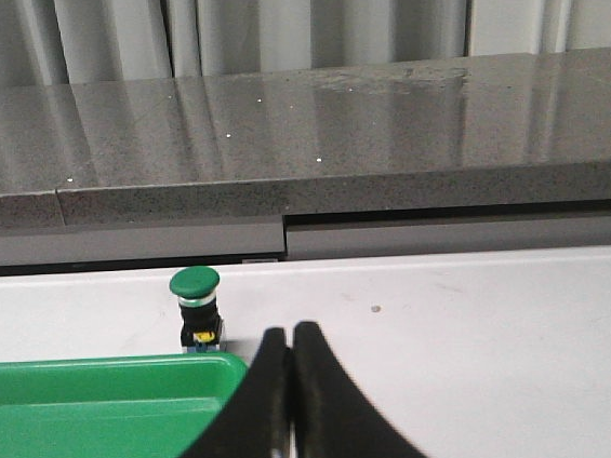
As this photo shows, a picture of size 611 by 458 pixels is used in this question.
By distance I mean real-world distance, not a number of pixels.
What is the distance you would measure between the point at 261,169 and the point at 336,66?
23.91 inches

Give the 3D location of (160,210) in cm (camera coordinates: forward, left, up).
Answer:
(53.9, 14.8, 1.9)

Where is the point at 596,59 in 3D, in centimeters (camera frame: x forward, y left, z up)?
(95.7, -51.0, 29.7)

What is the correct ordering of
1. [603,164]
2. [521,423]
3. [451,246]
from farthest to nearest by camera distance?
[451,246], [603,164], [521,423]

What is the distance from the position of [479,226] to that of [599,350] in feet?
0.560

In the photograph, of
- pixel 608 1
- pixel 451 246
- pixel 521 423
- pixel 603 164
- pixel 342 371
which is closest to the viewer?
pixel 342 371

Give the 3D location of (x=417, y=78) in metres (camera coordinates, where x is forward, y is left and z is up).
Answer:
(0.930, -0.195, 0.262)

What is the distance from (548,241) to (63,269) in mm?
527

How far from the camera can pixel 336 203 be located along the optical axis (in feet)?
1.757

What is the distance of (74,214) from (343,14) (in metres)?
0.778

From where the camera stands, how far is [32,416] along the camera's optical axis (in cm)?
39.3

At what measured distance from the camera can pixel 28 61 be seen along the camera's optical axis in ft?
3.684

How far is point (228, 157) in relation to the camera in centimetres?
60.0

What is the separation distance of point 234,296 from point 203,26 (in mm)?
731

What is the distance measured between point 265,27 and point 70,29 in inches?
15.59

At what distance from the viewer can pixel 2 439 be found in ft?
1.226

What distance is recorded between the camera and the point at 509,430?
362 millimetres

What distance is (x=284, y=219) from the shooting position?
560mm

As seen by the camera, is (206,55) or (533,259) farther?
(206,55)

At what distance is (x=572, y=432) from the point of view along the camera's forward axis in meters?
0.359

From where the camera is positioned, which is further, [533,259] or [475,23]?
[475,23]

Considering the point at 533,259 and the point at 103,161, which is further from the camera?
the point at 103,161

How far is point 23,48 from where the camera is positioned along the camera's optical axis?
111.5cm
